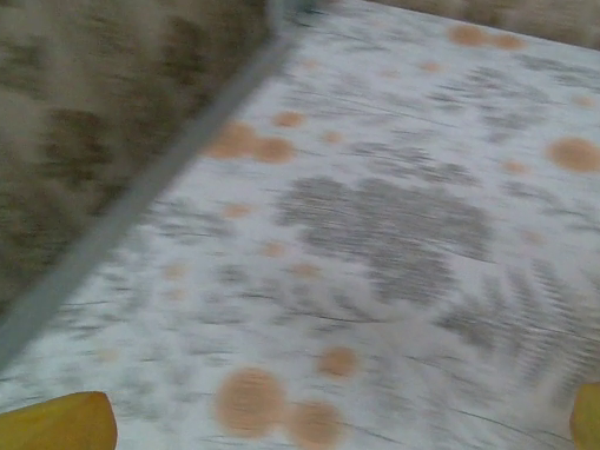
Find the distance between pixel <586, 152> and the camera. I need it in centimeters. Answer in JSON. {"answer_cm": 34.9}
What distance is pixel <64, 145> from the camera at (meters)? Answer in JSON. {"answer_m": 0.369}
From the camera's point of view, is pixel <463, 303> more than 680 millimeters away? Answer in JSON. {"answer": false}
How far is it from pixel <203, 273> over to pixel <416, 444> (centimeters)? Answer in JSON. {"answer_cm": 17.2}
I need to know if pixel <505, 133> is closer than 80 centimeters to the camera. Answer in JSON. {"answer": true}
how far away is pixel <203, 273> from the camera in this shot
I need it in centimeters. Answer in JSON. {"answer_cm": 31.5}
